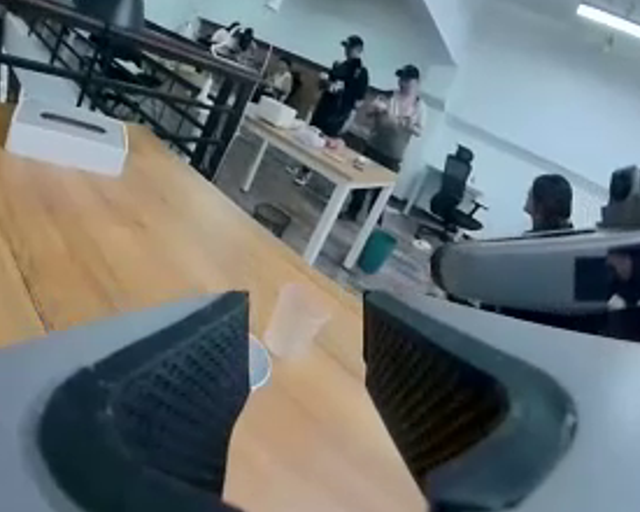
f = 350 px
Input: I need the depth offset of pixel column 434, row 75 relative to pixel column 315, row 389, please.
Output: Roughly 364.3 cm farther from the camera.
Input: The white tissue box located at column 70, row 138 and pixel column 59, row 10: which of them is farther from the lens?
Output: The more distant is pixel column 59, row 10.
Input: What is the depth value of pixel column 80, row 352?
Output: About 7.1 cm from the camera.
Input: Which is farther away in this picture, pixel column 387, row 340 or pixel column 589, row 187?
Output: That's pixel column 589, row 187.
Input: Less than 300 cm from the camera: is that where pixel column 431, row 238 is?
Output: Nope
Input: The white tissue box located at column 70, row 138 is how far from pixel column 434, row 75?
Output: 461.1 cm or so.
